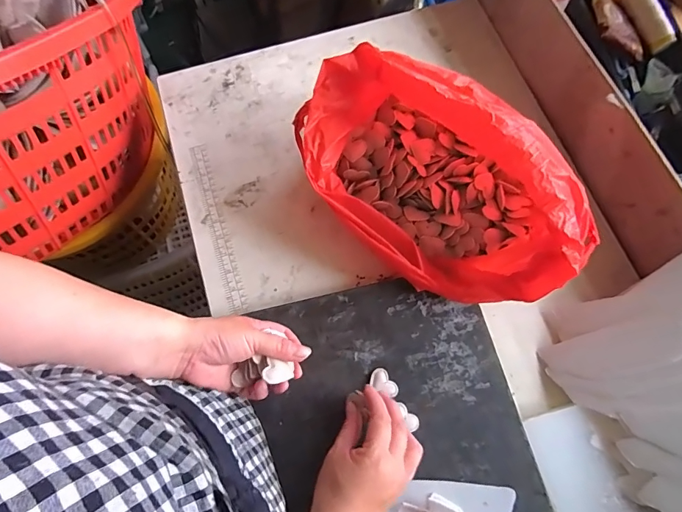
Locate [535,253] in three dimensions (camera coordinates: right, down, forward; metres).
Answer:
(0.213, -0.003, 0.462)

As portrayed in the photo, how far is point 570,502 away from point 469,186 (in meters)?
0.361

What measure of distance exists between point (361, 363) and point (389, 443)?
0.346ft

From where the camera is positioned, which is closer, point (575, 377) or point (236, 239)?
point (575, 377)

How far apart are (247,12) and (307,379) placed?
161.8cm

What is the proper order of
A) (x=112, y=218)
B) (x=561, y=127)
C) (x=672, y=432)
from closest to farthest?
(x=672, y=432), (x=561, y=127), (x=112, y=218)

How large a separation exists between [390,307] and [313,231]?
14.8cm

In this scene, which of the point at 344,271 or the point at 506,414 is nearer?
the point at 506,414

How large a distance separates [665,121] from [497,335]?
0.395m

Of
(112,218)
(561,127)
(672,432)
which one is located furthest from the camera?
(112,218)

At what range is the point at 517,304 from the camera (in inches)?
20.92

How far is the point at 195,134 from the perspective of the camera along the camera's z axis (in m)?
0.598

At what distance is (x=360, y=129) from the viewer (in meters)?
0.530

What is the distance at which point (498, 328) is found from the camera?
1.728 feet

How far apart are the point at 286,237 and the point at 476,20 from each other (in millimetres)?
468

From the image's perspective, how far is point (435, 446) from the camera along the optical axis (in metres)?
0.454

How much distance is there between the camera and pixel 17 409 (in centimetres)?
17.9

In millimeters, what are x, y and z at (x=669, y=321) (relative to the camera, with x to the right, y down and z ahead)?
(350, 70, 456)

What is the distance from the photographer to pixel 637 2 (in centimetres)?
59.8

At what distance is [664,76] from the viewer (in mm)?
592

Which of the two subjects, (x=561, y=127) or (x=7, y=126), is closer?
(x=7, y=126)

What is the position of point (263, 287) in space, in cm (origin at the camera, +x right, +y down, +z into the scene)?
(-10.2, 4.1, 53.5)

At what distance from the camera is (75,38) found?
47.6 cm
